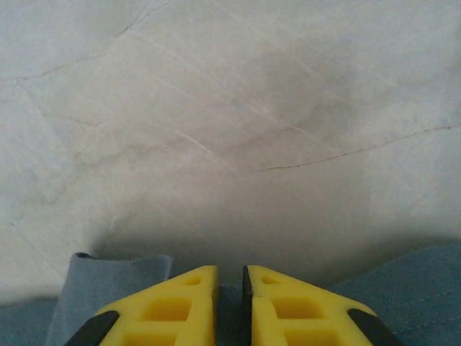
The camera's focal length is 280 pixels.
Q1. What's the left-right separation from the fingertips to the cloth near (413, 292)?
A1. Right by 58 mm

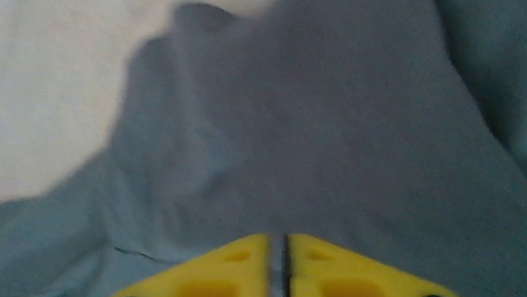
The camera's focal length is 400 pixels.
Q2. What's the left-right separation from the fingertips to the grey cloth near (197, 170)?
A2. Left by 39 mm

